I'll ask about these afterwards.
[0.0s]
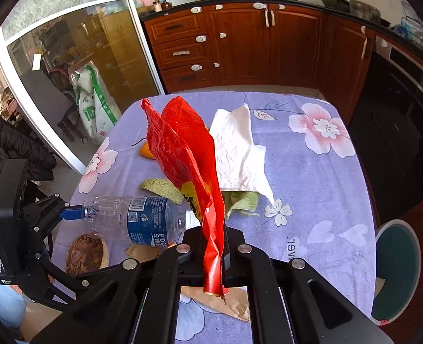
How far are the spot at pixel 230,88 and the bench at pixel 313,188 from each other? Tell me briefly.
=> Straight line: 1193 mm.
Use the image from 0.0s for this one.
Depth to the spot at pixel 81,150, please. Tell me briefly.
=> Somewhere near 1229 mm.
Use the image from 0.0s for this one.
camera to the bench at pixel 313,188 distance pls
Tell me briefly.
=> I'd say 229 mm.
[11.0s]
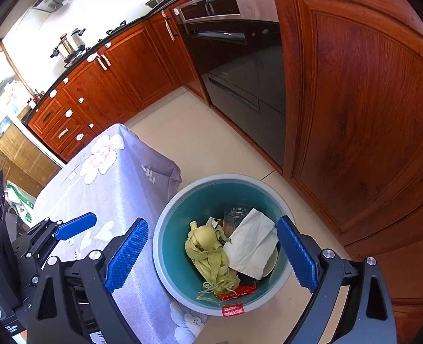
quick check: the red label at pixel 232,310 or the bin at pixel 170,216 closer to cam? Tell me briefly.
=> the red label
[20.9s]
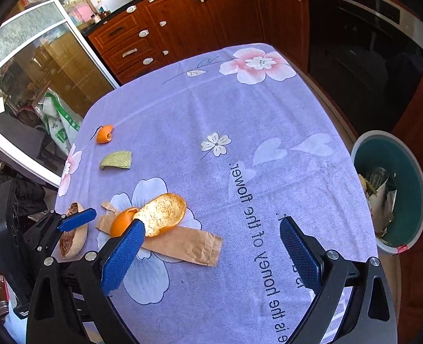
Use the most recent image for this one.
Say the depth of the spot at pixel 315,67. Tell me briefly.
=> Estimated at 663 mm.
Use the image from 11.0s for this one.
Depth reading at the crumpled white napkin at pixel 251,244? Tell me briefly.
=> I'd say 311 mm.
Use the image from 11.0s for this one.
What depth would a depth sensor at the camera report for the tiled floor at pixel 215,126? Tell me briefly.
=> 995 mm or so.
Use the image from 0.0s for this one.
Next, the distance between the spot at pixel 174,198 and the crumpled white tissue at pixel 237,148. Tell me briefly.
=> The distance is about 116 mm.
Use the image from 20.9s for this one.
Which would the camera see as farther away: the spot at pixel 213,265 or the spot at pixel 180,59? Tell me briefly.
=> It's the spot at pixel 180,59.
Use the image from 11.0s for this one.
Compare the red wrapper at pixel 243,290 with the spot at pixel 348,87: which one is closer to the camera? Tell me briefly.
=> It's the spot at pixel 348,87.
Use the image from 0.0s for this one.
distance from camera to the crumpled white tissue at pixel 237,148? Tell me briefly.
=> It's roughly 218 mm from the lens.
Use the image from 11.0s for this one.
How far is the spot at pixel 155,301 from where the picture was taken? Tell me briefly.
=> The camera is 191 mm from the spot at pixel 155,301.
